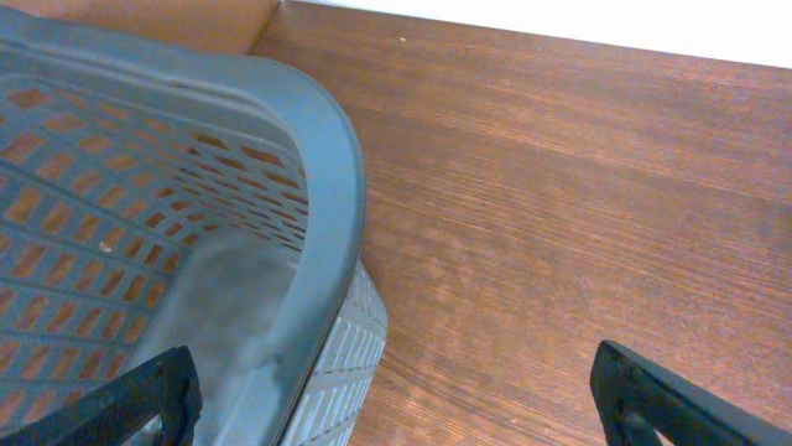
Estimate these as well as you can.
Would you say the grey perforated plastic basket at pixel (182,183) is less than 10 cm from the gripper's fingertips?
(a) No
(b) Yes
a
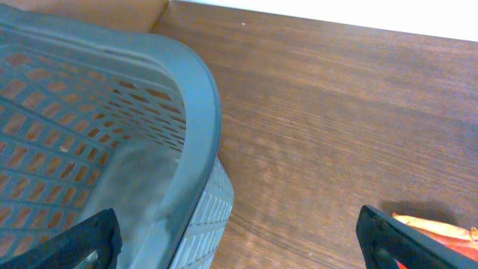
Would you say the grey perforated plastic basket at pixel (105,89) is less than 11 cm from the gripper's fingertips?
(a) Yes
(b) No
b
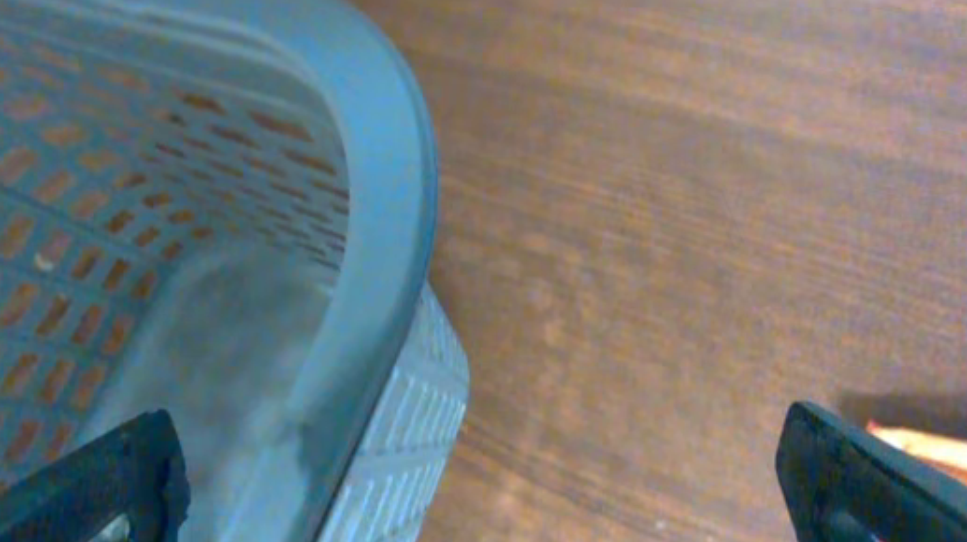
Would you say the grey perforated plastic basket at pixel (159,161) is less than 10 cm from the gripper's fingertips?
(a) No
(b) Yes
a
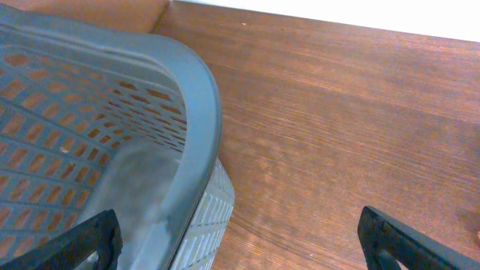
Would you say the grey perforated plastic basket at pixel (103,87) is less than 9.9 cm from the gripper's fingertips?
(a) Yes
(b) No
b
